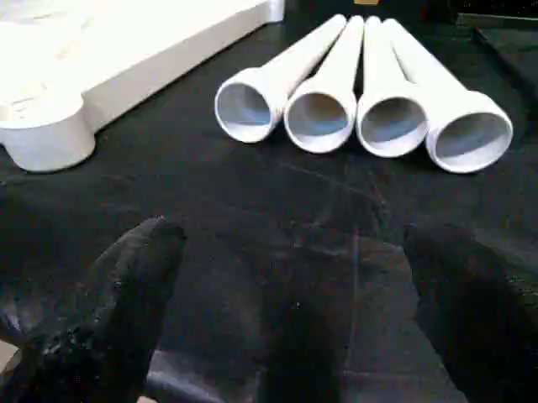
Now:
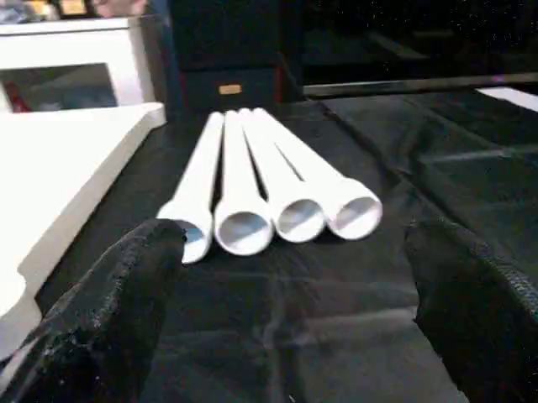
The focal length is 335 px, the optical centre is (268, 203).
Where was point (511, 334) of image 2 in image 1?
on the gripper
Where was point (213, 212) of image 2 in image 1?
[296, 106]
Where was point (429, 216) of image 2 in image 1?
out of view
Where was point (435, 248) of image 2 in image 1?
on the gripper
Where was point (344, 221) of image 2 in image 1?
[450, 149]
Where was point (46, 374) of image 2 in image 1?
on the gripper
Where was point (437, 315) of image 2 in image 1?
on the gripper
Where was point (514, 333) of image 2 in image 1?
on the gripper
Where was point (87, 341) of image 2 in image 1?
on the gripper
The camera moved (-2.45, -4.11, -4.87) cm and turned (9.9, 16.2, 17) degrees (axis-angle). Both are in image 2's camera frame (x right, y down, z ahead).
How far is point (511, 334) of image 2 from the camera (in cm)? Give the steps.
Match in image 1: it moves with the camera, so can't triangulate
Depth ≈ 6.2 cm
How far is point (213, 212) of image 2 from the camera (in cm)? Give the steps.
Match in image 1: (296, 106)
Lens distortion: small
Corrected for the turn = (296, 106) rotated by (-9.9, -16.2, -17) degrees = (181, 174)
Shift in y = 174 − 212 = -38 px
Pixels from centre = 174 − 203 = -29 px
Depth = (focal length × move down − pixels from centre × move ahead) / shift = (335 × (-4.11) − (-29) × (-4.87)) / (-38) = (-1376.85 − 141.23) / (-38) = -1518.08 / (-38) = 39.9 cm
